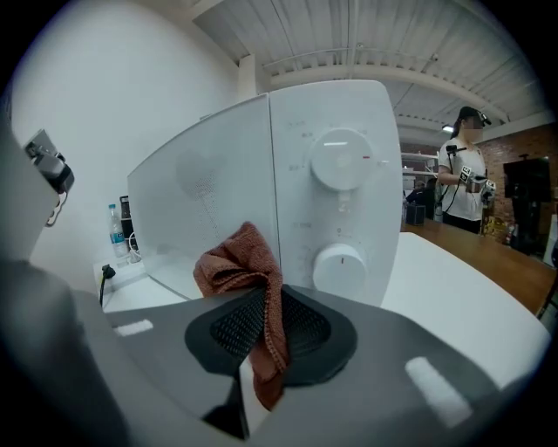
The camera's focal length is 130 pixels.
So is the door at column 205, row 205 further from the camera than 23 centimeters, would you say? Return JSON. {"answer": false}
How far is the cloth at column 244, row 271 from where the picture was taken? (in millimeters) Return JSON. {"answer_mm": 106}
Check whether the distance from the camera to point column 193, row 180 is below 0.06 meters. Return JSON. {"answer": false}
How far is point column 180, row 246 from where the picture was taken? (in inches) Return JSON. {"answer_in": 6.1}
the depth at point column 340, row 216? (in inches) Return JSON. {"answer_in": 3.5}
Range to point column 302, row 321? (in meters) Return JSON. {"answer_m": 0.070}
